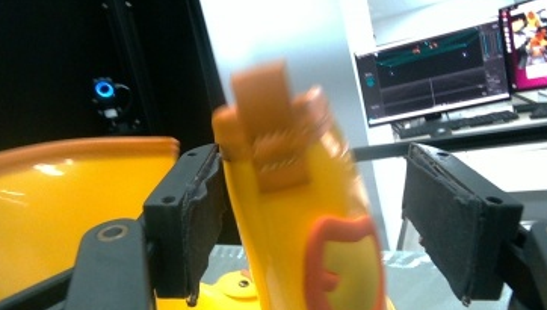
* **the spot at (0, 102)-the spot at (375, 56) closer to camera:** the spot at (0, 102)
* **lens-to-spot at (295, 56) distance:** 167 cm
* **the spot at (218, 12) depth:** 178 cm
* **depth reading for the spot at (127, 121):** 146 cm
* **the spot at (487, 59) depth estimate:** 134 cm
